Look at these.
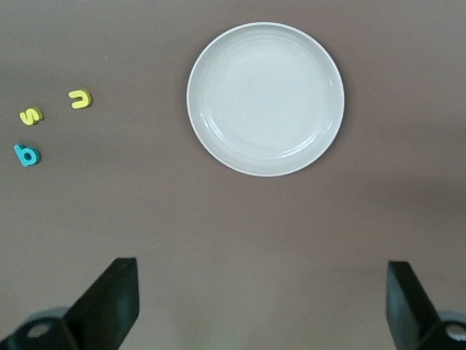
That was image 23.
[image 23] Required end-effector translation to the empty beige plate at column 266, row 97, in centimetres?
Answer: left by 2.3, up by 3.7, forward by 39.6
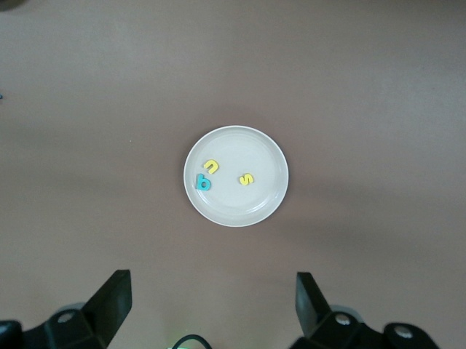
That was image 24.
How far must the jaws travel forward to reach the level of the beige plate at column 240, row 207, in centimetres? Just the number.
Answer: 40.1
